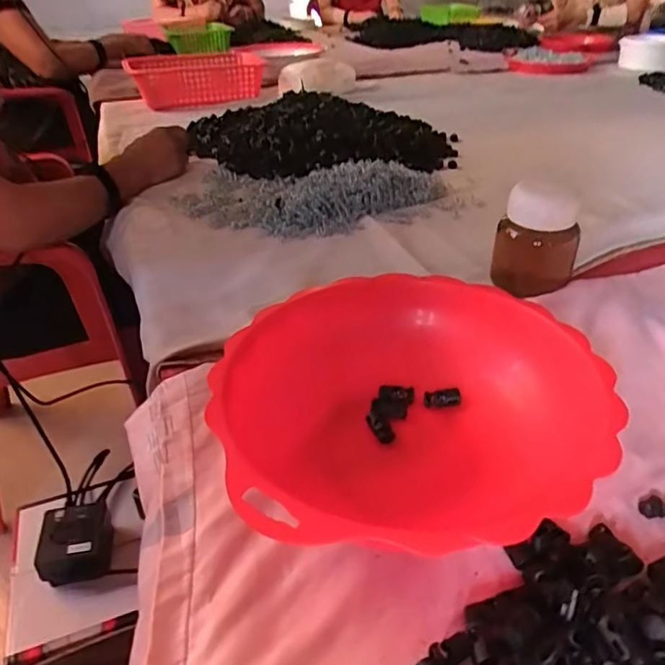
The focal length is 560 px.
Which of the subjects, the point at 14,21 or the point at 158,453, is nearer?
the point at 158,453

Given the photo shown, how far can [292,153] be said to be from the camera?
84.3 cm

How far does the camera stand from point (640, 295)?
0.532 metres

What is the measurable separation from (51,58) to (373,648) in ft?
4.871

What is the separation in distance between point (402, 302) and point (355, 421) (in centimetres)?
9.9

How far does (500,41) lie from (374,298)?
1.970 metres

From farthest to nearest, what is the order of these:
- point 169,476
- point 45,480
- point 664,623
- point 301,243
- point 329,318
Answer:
point 45,480 > point 301,243 > point 329,318 > point 169,476 > point 664,623

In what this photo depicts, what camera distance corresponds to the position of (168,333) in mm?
554

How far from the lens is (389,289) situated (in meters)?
0.439

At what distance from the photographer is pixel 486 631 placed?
0.282 m

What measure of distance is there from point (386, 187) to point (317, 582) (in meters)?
0.531

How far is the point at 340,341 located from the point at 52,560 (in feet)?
1.524

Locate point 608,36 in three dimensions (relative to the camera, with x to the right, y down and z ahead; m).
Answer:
(0.982, -1.054, 1.998)

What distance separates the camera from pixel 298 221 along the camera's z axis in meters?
0.685

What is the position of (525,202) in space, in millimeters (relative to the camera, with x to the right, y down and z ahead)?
(177, -119, 515)

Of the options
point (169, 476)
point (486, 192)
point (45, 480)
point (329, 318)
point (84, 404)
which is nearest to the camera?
point (169, 476)

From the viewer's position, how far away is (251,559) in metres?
0.328

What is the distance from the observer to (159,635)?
297mm

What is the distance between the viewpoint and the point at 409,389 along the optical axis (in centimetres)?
43.7

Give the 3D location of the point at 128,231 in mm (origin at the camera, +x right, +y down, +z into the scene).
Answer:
(-263, -129, 722)

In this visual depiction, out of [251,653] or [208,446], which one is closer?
[251,653]

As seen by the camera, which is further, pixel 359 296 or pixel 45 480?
pixel 45 480

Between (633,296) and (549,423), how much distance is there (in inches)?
9.97
